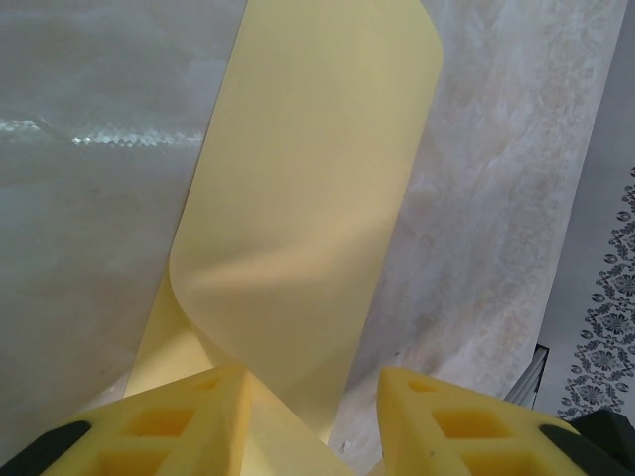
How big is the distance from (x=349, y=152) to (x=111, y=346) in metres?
0.093

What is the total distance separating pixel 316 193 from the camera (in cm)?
12.9

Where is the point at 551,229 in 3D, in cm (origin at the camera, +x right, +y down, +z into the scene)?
(25.6, -1.3, 41.2)

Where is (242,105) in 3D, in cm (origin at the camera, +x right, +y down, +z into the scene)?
(-1.8, -3.5, 10.0)

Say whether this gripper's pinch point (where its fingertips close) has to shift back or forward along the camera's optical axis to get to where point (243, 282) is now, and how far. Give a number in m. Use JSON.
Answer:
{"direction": "forward", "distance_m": 0.022}

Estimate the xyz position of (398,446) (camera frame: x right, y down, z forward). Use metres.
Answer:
(0.017, 0.039, 0.074)

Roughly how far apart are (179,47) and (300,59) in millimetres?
37

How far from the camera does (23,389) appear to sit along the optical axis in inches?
3.12

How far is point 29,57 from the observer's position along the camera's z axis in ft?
0.218

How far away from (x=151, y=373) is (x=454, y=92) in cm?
17.0

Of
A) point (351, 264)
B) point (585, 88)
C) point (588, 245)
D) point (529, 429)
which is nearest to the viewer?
point (529, 429)

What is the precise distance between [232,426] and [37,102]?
0.071 meters

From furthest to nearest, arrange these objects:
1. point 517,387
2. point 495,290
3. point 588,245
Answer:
point 588,245 → point 517,387 → point 495,290

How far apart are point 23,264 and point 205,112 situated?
0.050 m

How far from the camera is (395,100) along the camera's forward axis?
14.8 cm

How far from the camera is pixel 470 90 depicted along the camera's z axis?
192mm

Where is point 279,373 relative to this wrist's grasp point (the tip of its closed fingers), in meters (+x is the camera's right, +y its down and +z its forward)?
(-0.012, 0.013, 0.045)

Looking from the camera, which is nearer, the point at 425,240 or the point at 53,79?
the point at 53,79

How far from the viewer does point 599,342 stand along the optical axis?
0.572 metres

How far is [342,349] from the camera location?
0.166 meters

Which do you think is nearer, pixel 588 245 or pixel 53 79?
pixel 53 79

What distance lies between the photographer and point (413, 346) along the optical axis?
220mm

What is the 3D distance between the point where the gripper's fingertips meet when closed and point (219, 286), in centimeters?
3.8

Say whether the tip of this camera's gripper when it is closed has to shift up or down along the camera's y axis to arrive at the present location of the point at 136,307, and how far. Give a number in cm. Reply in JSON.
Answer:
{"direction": "up", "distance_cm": 1.8}

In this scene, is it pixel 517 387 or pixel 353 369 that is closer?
pixel 353 369

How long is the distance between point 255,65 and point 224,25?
12mm

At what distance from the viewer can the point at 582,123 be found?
397 millimetres
